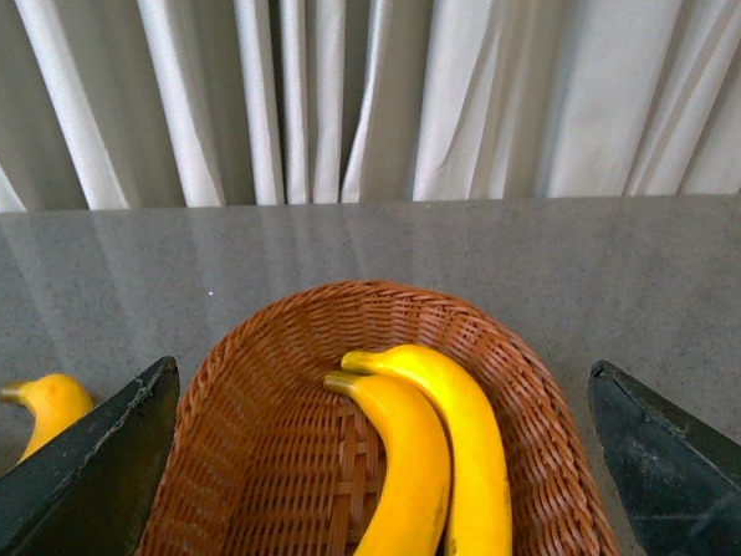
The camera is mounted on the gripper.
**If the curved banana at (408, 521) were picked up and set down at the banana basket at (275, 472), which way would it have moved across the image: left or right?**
left

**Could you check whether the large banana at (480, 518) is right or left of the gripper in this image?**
right

